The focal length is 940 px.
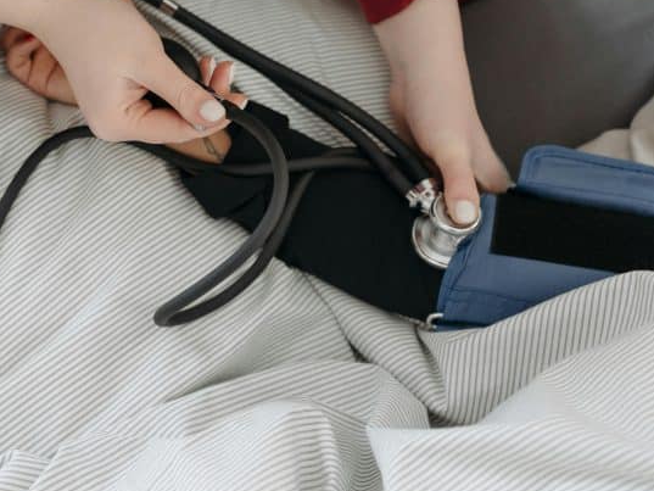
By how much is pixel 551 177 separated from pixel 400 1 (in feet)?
0.71

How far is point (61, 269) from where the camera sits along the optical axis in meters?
0.74

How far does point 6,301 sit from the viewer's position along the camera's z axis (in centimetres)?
72

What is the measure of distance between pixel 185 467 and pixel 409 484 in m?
0.14

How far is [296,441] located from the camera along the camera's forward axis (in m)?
0.63

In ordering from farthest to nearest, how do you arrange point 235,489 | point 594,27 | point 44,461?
point 594,27 → point 44,461 → point 235,489

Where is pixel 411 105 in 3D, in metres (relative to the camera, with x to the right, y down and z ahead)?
(0.08, -0.13, 0.85)

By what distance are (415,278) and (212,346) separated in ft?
0.56

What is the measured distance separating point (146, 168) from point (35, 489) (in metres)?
0.27

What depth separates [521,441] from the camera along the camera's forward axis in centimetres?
59

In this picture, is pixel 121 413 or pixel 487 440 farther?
pixel 121 413

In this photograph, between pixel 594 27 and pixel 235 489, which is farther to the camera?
pixel 594 27

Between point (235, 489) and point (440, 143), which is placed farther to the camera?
point (440, 143)

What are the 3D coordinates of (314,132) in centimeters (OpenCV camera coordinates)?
(-1, -10, 85)

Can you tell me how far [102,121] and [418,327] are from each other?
0.31 metres

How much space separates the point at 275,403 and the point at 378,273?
161mm

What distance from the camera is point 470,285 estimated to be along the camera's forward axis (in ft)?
2.47

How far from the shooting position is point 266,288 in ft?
2.52

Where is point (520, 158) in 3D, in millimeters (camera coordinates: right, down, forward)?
(194, -88, 970)

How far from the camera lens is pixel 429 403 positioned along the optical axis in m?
0.75

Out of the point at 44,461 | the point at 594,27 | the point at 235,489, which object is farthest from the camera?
the point at 594,27

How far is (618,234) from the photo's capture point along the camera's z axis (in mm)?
747

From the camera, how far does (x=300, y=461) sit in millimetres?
629
